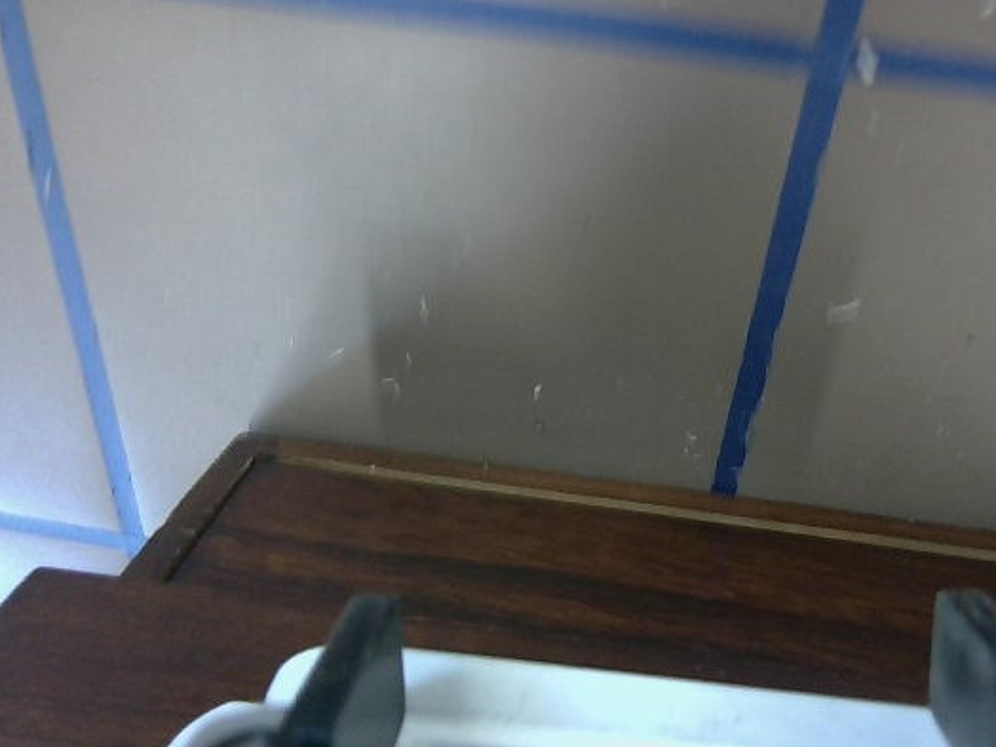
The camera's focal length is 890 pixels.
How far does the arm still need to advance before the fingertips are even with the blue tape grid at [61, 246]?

About 16.8 cm

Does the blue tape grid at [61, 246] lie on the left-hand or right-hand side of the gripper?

Left

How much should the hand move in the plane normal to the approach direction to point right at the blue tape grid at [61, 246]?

Left 20.9 cm; up 5.6 cm

